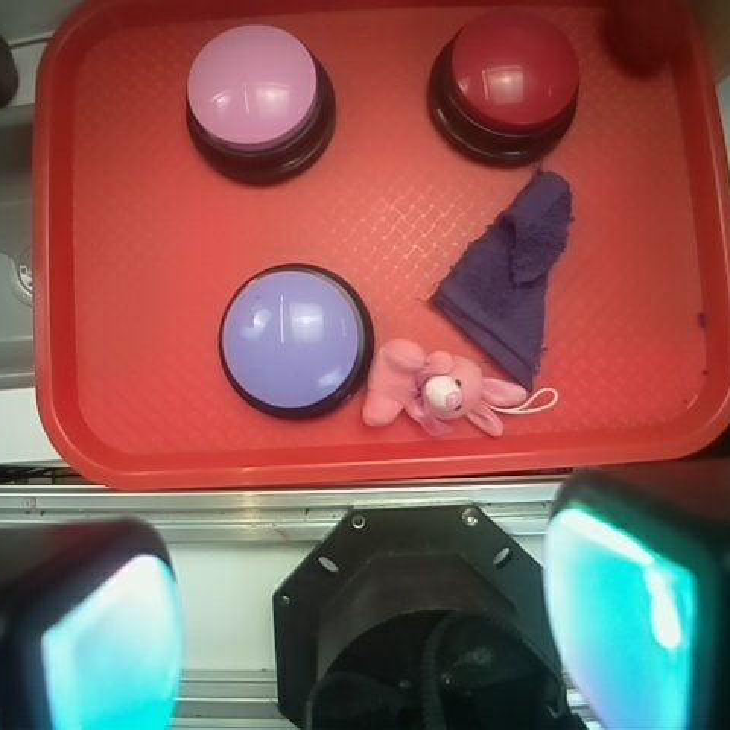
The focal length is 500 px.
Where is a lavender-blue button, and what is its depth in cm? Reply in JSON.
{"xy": [295, 336], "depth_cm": 25.4}
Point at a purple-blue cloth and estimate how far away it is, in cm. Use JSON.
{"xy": [511, 279], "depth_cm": 27.5}
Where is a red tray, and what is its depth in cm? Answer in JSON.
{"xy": [123, 367], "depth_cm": 28.3}
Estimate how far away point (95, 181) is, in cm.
28.6
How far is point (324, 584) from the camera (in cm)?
26.0
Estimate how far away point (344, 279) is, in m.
0.29
